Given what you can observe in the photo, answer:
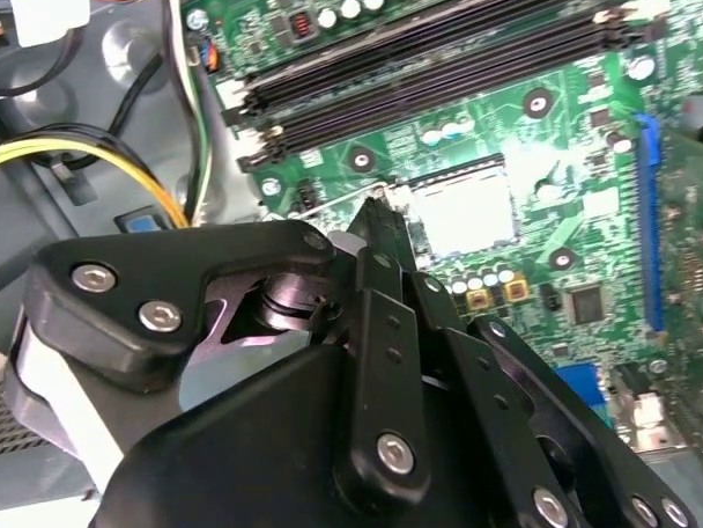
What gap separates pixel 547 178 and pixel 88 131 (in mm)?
183

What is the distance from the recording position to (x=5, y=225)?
0.201 meters

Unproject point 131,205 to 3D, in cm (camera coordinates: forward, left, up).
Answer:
(23.2, 11.3, 3.0)

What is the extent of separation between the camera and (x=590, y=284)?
223 mm

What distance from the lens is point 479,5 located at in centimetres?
16.3

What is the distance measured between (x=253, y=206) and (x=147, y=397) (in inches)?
6.43

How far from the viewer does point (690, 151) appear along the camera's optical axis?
6.16 inches

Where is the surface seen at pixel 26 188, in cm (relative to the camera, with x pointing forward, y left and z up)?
(22.2, 16.1, 3.8)

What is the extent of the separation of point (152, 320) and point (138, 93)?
0.552 feet

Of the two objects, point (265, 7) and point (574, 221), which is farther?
point (574, 221)

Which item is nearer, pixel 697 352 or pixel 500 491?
pixel 500 491

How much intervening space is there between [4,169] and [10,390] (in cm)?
17.5

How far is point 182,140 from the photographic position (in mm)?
212

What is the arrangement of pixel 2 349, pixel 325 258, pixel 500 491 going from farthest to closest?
pixel 2 349 > pixel 325 258 > pixel 500 491

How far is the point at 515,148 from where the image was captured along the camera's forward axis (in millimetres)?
194

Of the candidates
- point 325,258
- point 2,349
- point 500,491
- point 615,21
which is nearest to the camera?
point 500,491

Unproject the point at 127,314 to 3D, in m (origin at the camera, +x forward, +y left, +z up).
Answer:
(0.069, 0.034, -0.008)

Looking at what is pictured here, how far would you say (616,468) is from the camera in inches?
3.43

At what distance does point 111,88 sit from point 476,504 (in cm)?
21.8

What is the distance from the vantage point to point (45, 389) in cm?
7.3

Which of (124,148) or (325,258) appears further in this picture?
(124,148)

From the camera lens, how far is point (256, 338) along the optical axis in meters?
0.106

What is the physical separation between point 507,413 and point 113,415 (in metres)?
0.066
